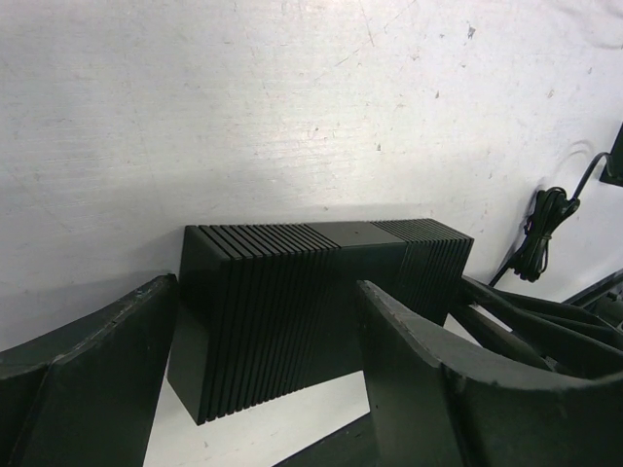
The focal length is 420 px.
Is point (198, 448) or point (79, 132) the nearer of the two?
point (79, 132)

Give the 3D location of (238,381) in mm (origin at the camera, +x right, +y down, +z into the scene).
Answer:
(-26, 54, 150)

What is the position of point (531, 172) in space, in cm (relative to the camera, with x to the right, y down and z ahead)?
(14.1, -3.9, 28.2)

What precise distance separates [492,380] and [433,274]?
14.5 cm

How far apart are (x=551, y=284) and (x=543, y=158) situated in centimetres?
14.8

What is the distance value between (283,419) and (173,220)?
5.31 inches

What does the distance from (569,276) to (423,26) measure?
1.054 ft

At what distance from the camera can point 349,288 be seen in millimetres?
171

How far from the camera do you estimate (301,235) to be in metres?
0.160

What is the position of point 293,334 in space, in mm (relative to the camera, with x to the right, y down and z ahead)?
(-7, 38, 159)

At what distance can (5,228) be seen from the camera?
0.109 m

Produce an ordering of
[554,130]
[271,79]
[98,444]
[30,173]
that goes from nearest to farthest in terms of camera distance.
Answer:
[98,444] → [30,173] → [271,79] → [554,130]

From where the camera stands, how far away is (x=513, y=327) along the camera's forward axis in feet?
0.716

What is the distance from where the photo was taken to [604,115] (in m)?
0.317

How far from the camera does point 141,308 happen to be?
0.111m

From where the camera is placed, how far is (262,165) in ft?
0.506

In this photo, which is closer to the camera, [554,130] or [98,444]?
[98,444]

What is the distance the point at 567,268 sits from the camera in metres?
0.390

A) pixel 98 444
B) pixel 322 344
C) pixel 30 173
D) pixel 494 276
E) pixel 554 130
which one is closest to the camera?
pixel 98 444

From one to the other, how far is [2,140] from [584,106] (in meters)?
0.328

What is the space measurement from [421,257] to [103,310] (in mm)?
136

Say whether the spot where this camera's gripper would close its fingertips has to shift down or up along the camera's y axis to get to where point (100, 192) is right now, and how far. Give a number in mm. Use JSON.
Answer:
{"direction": "up", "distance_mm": 31}

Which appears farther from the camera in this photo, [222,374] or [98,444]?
[222,374]

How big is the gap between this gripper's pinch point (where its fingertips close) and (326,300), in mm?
28

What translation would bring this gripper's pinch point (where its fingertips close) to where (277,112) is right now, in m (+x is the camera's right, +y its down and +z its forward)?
(0.005, -0.062, 0.002)

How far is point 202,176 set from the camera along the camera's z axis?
14.1 cm

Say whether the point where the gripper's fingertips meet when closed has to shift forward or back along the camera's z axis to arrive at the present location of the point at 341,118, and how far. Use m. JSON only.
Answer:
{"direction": "forward", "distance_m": 0.020}
